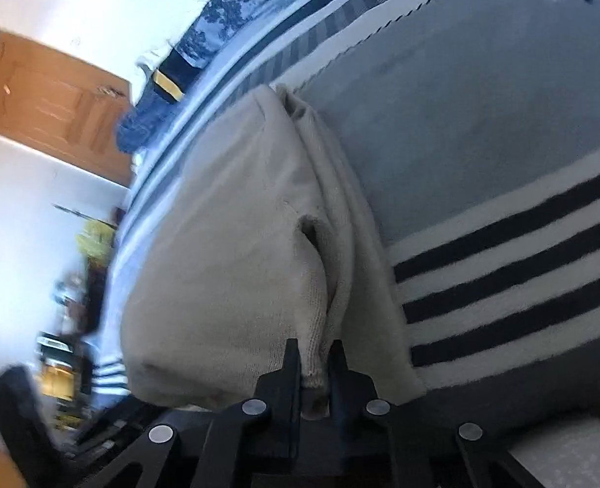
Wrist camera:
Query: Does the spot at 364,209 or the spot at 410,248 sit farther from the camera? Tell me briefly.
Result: I think the spot at 364,209.
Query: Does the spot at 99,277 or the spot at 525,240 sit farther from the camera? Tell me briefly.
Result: I think the spot at 99,277.
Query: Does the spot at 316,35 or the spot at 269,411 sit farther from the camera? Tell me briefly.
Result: I think the spot at 316,35.
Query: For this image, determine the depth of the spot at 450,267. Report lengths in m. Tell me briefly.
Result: 0.12 metres from the camera.
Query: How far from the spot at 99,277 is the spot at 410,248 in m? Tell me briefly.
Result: About 1.93 metres, straight-line.
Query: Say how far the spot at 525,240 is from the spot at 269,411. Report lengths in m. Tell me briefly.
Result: roughly 0.12 metres
